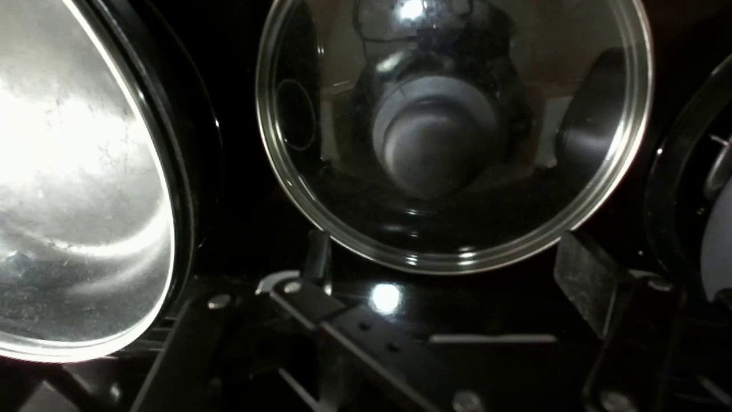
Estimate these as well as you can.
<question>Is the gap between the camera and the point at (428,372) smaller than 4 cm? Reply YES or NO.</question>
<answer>NO</answer>
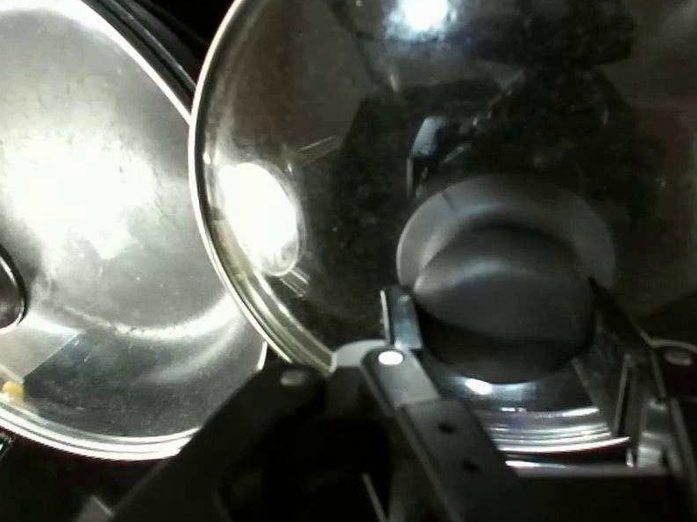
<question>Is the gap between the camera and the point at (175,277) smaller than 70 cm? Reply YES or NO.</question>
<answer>YES</answer>
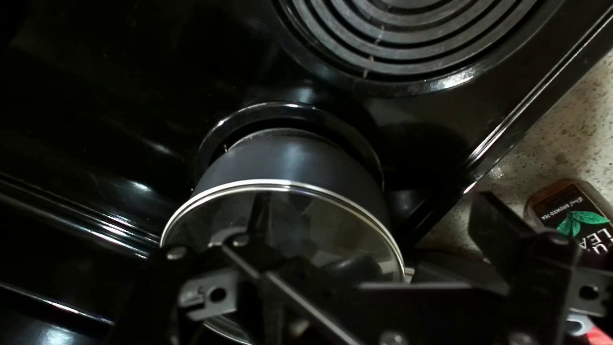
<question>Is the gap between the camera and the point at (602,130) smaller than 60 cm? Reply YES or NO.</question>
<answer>YES</answer>
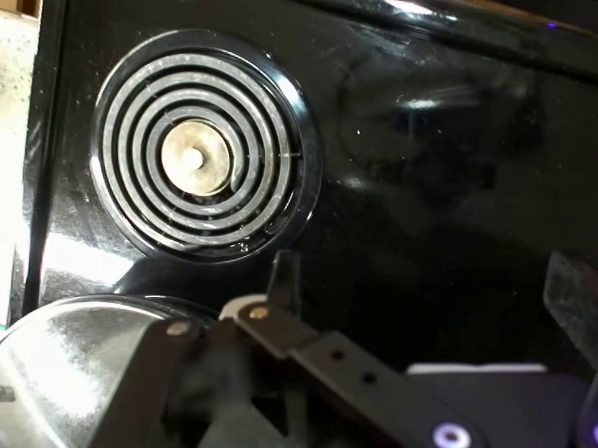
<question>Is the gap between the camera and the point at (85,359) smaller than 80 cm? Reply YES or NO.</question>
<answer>YES</answer>
